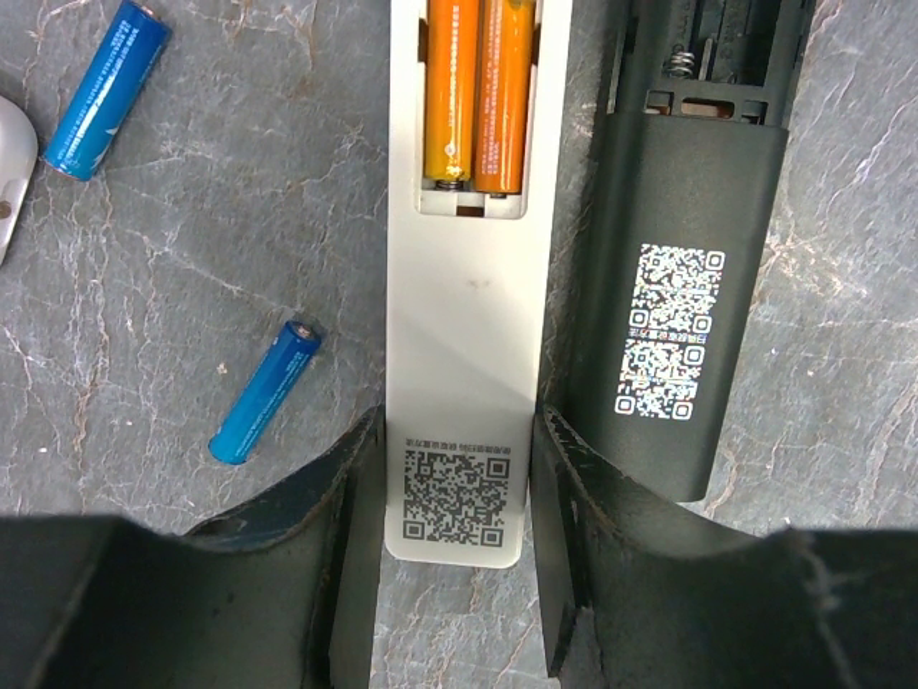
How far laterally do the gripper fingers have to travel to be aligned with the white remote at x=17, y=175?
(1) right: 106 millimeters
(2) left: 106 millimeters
2
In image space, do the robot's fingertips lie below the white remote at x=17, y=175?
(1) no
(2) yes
2
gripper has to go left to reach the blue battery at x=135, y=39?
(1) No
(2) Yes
2
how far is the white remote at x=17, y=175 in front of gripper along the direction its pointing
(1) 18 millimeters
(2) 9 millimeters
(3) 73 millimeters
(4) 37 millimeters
4
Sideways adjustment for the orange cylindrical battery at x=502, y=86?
right: 10 millimeters
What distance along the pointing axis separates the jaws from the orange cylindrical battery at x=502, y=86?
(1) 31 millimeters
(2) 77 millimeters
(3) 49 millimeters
1
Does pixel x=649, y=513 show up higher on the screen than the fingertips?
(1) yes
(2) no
2
